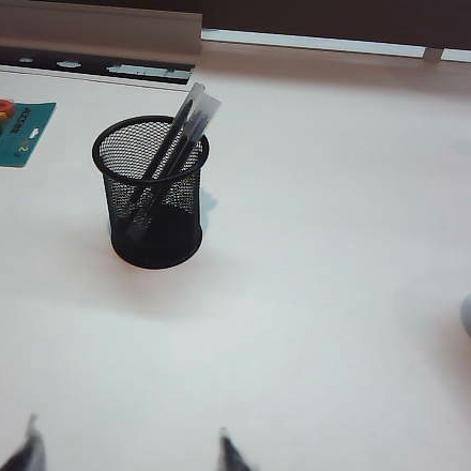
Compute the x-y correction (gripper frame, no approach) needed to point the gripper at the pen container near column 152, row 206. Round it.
left: 1 centimetre and down: 8 centimetres
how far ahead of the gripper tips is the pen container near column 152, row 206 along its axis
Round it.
28 centimetres
